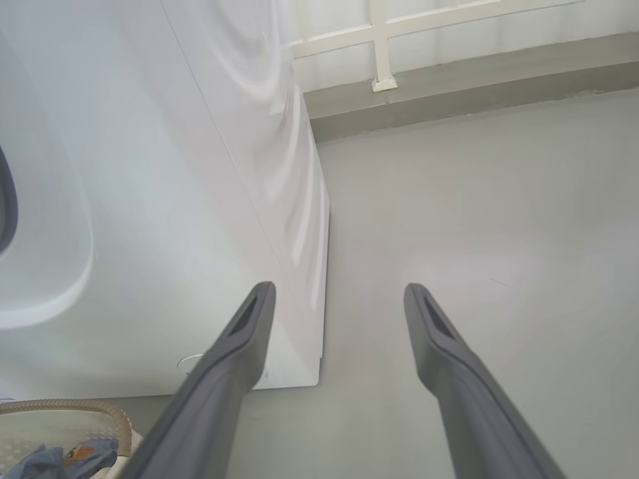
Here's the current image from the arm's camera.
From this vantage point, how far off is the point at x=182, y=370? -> 0.378 m
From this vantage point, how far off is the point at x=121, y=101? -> 0.164 m
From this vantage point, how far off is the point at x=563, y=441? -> 0.313 m
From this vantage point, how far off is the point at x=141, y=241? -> 0.234 m
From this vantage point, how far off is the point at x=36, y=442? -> 0.374 m
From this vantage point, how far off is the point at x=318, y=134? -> 0.904 m
